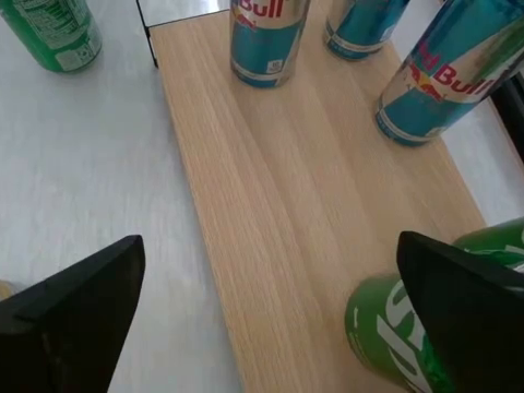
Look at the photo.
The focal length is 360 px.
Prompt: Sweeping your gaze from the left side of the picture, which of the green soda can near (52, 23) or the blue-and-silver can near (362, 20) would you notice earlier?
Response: The green soda can.

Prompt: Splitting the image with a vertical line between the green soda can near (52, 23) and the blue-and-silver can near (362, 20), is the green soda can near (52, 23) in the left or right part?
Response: Left.

